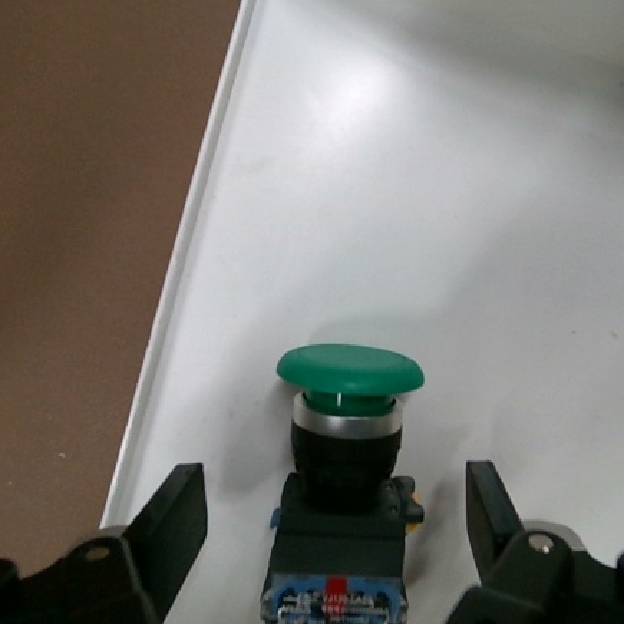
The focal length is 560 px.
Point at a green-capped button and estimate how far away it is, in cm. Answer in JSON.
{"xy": [344, 379], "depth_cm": 13.3}
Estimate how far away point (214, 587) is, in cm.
16.5
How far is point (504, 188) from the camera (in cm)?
16.8
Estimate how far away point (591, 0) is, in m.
0.14
